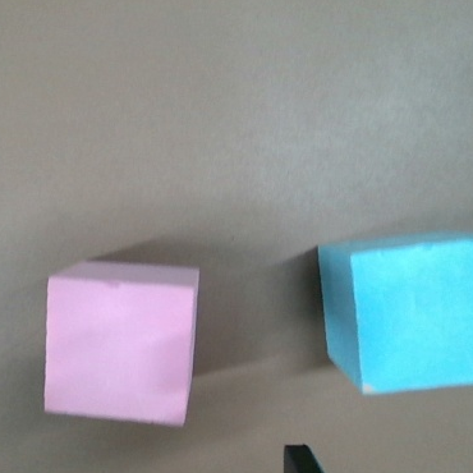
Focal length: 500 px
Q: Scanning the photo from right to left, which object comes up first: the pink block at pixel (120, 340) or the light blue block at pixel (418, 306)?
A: the light blue block
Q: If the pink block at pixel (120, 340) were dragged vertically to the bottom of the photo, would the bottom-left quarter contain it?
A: yes
